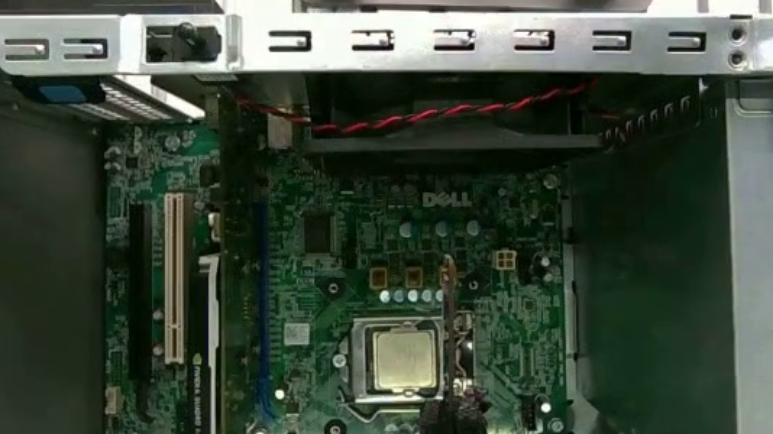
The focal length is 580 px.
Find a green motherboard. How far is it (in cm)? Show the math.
Position in the image: (316, 353)
Endpoints: (107, 326), (563, 315)
Size in pixels = √((563 - 107)² + (326 - 315)²) = 456 px
Real size ≈ 24.3 cm
Distance from the camera = focal length × real size / size in pixels = 580 × 24.3 / 456 = 30.9 cm
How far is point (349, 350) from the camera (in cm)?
30.1
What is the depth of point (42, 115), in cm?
25.4
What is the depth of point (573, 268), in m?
0.32
